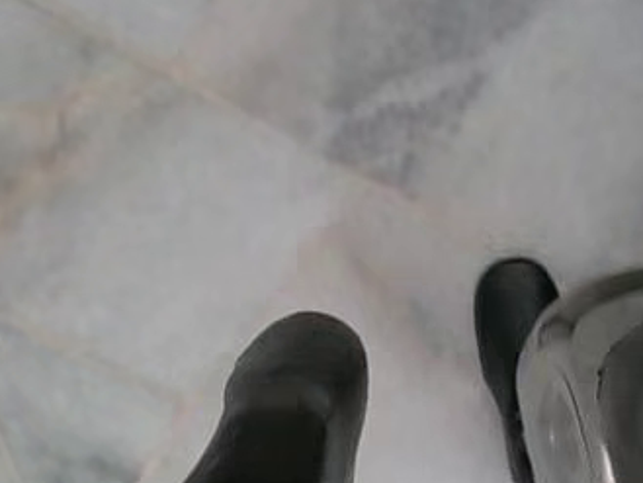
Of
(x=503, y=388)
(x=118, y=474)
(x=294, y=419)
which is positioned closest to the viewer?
(x=294, y=419)

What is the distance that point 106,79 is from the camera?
62.9cm

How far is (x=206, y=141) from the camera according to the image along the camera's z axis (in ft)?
2.025

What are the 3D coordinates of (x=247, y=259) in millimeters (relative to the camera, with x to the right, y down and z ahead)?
(-55, 14, 611)

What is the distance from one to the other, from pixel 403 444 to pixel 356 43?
0.989 feet

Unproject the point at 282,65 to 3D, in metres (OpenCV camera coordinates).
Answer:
(-0.027, -0.129, 0.609)

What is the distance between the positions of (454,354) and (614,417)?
1.632ft

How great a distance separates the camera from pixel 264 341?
94 mm

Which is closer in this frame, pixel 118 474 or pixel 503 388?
pixel 503 388

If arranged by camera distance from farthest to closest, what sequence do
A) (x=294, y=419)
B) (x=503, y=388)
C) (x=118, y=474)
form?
(x=118, y=474), (x=503, y=388), (x=294, y=419)

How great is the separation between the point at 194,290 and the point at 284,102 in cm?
15.7

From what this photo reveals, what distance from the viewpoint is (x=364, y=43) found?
23.59 inches

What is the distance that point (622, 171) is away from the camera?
569 millimetres

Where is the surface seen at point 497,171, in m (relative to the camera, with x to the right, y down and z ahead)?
(0.131, -0.052, 0.582)

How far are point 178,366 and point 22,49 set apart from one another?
0.264m

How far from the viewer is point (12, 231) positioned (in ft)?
2.095

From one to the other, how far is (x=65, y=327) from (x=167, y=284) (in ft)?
0.285

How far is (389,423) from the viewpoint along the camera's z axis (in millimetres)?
589

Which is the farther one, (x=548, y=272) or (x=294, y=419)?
(x=548, y=272)

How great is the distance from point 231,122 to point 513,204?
0.718 feet

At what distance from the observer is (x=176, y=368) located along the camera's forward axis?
2.030ft

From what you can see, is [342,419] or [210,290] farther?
[210,290]

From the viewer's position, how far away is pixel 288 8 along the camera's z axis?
1.997 feet
